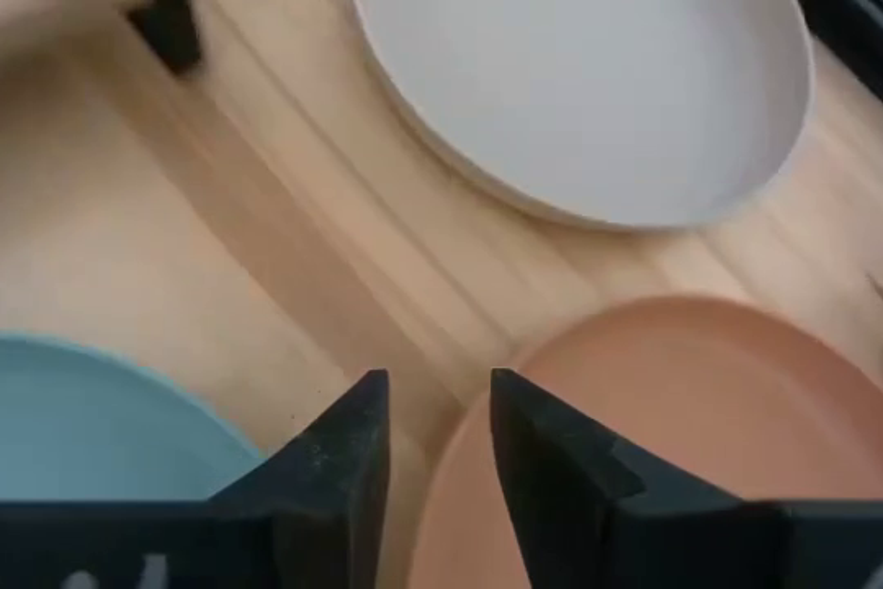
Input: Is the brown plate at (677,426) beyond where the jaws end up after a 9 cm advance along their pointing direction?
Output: no
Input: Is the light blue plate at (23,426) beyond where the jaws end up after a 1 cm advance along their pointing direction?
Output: yes
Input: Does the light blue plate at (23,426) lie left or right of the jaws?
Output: left
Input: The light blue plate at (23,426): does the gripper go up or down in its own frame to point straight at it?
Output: down
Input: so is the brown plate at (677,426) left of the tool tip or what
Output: no
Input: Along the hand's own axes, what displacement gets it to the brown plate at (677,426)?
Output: 8.9 cm right, 5.3 cm down, 6.3 cm forward
